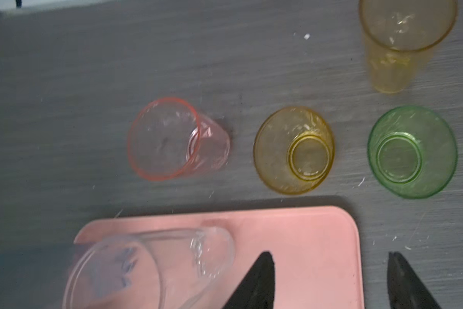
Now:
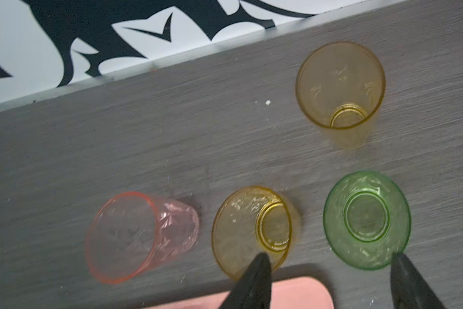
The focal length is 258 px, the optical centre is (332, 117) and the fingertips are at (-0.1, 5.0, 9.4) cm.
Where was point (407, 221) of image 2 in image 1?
[452, 161]
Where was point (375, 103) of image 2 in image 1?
[440, 34]
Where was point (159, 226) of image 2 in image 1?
[200, 134]
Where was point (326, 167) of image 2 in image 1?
[362, 108]
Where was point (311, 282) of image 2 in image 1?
[338, 212]
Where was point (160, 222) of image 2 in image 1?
[201, 131]
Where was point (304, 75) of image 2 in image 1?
out of view
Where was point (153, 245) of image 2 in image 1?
[191, 152]
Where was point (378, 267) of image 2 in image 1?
[405, 207]
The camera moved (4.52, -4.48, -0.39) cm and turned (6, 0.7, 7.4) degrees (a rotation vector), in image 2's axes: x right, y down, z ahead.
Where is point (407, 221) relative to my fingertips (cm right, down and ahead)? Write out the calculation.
Match in image 1: (452, 161)
Lens distortion: small
Corrected for the turn = (452, 161) rotated by (-6, -0.7, -7.4) degrees = (457, 173)
Shift in x = 457 − 407 = 50 px
Pixels from centre = 457 − 332 = 125 px
Depth = (focal length × move right − pixels from centre × move ahead) / shift = (258 × 4.52 − 125 × (-0.39)) / 50 = (1166.16 − (-48.75)) / 50 = 1214.91 / 50 = 24.3 cm
Right of the camera ≈ 7.2 cm
Down from the camera ≈ 9.2 cm
From the fingertips = (right, down, depth) − fingertips = (7.2, 9.2, 24.3) − (-0.1, 5.0, 9.4) = (7.3, 4.2, 14.9) cm
Would closing now pinch that exact spot? no
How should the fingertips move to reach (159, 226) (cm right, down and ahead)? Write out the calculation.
Match in image 1: (200, 134)
Lens distortion: small, but non-square pixels can throw off triangulation
Depth by eye ≈ 27.6 cm
Right of the camera ≈ -18.4 cm
Down from the camera ≈ 10.9 cm
From the fingertips = (right, down, depth) − fingertips = (-18.4, 10.9, 27.6) − (-0.1, 5.0, 9.4) = (-18.3, 5.9, 18.2) cm
Would closing now pinch that exact spot? no
